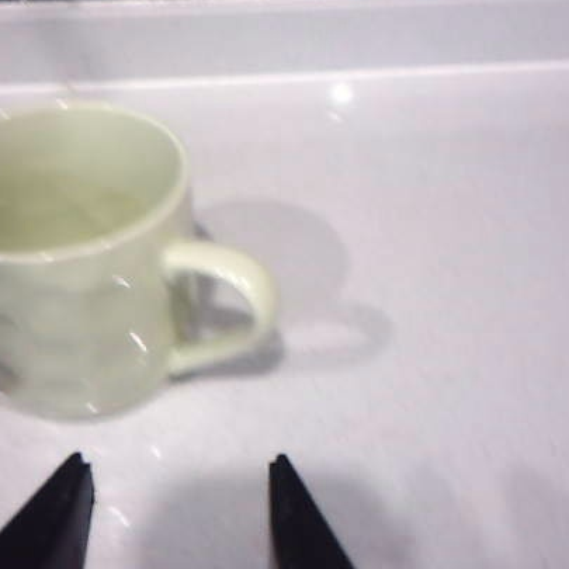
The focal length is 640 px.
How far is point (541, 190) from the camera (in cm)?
35.3
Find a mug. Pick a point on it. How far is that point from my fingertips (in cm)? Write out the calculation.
Where the fingertips would meet: at (184, 478), depth ≈ 9.6 cm
Mug: at (59, 260), depth ≈ 18.0 cm
Ahead = object depth - fingertip depth = 18.0 - 9.6 = 8.4 cm
Right of the fingertips ≈ -4.3 cm
Down from the fingertips ≈ -2.9 cm
Total distance = sqrt(ahead^2 + right^2 + down^2) = sqrt(8.4^2 + (-4.3)^2 + (-2.9)^2) = 9.9 cm
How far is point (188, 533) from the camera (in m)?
0.21
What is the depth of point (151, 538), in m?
0.21
